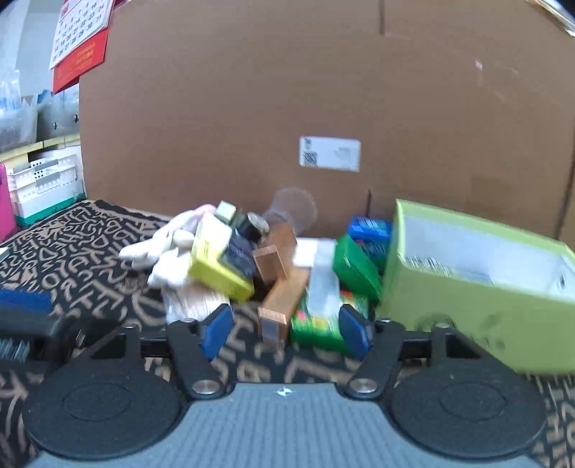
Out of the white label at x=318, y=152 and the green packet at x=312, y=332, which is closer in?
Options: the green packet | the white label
the green packet
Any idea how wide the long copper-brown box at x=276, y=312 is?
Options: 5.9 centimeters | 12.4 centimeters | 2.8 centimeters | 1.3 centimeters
2.8 centimeters
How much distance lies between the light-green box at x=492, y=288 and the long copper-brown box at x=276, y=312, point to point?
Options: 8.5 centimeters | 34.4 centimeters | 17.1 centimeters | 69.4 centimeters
17.1 centimeters
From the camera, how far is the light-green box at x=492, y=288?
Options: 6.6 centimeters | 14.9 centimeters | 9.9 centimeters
14.9 centimeters
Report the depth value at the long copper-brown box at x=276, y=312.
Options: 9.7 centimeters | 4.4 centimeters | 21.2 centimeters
21.2 centimeters
